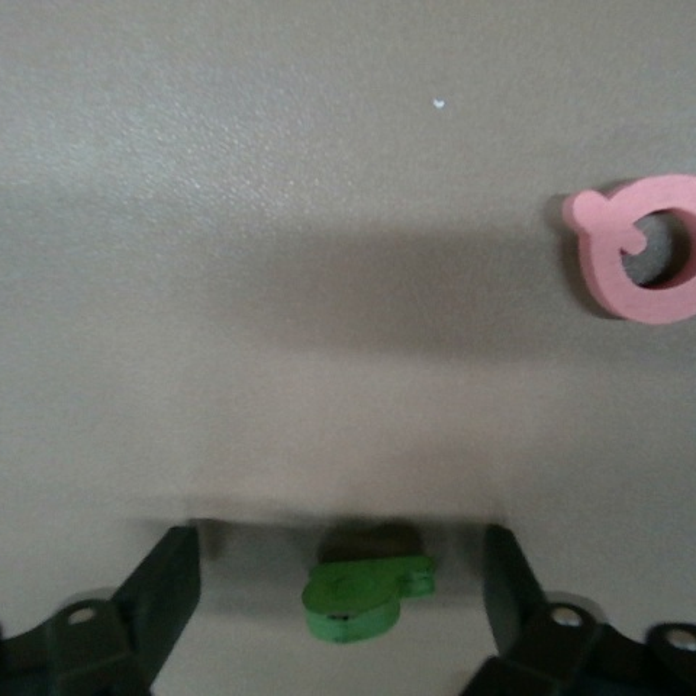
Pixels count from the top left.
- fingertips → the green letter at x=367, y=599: 1.2 inches
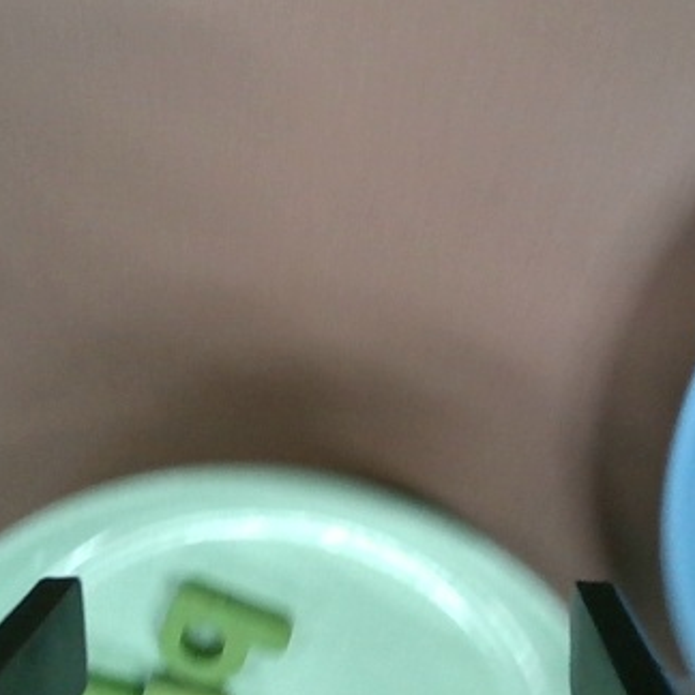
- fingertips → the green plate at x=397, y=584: 2.0 inches
